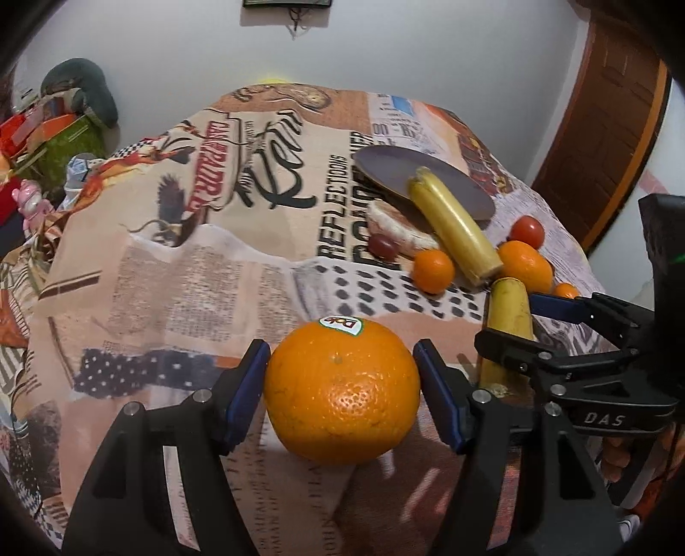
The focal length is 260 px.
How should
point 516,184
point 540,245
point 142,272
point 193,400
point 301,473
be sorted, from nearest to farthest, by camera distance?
point 193,400 < point 301,473 < point 142,272 < point 540,245 < point 516,184

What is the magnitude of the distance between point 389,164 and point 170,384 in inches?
13.57

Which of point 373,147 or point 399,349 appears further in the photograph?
point 373,147

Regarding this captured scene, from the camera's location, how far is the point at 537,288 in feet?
0.593

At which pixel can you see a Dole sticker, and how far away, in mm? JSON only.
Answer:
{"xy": [342, 326], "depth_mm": 102}

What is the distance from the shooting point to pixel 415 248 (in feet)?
0.715

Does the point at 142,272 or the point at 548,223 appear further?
the point at 548,223

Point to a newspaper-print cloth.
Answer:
[171,264]

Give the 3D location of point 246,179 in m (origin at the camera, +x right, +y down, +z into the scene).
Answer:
(-0.096, -0.096, 0.238)

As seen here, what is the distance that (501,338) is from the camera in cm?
12.4

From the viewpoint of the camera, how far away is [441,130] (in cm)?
47.8

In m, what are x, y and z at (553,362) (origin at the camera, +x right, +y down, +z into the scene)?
(0.097, 0.040, 0.087)

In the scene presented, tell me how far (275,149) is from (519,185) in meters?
0.442

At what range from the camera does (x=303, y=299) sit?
0.178 m

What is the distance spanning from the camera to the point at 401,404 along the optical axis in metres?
0.085

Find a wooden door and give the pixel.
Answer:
(600, 128)

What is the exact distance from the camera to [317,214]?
0.241 metres

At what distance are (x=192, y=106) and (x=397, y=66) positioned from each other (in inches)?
42.41

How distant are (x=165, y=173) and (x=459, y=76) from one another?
1.645m

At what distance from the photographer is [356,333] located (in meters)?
0.099
